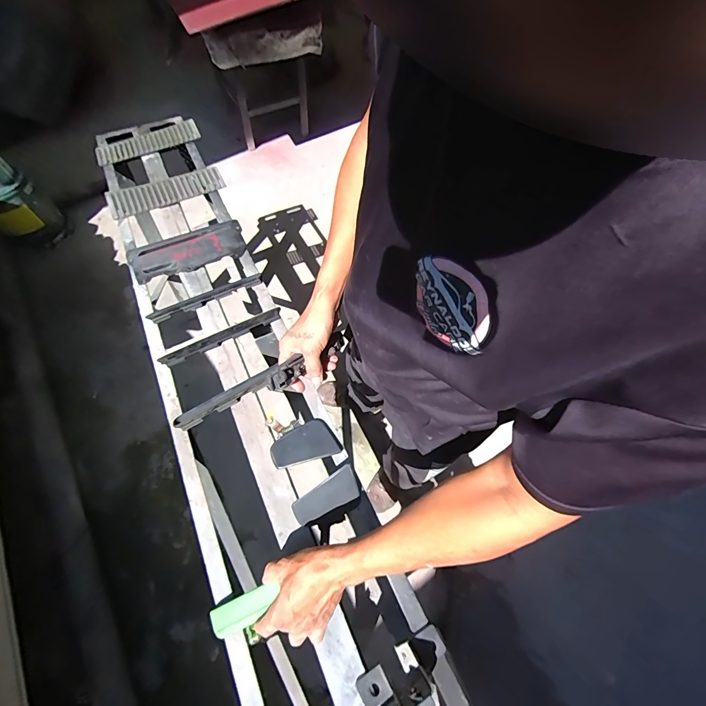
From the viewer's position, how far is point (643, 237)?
16.2 centimetres

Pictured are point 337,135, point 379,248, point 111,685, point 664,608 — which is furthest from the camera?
point 337,135

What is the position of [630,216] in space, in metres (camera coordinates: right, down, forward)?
(0.128, -0.063, 0.162)

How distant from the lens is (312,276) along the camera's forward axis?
182.8 cm

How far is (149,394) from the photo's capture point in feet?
4.899

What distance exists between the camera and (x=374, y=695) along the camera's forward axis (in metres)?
0.451

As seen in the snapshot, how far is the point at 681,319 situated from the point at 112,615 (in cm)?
167.9

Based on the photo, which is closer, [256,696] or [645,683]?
[256,696]

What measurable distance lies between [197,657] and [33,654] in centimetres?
48.4

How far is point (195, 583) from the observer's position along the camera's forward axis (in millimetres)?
1224

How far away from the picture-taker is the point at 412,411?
54.7cm

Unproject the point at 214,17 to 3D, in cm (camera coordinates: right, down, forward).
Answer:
(-54.7, -132.3, 137.9)

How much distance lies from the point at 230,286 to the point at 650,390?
2.466ft

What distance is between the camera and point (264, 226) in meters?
1.959

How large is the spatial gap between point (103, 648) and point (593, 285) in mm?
1644

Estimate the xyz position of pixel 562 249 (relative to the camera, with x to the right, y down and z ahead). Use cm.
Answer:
(11.3, -5.6, 18.9)

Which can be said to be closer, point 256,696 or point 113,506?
point 256,696

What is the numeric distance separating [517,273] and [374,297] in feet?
0.573

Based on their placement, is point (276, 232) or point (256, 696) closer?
point (256, 696)

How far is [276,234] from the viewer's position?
192.3 cm

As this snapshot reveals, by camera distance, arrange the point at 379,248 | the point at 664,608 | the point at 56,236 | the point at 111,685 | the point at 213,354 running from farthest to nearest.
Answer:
the point at 56,236 → the point at 664,608 → the point at 111,685 → the point at 213,354 → the point at 379,248

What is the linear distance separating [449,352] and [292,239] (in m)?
1.773

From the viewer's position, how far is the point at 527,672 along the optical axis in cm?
114.4
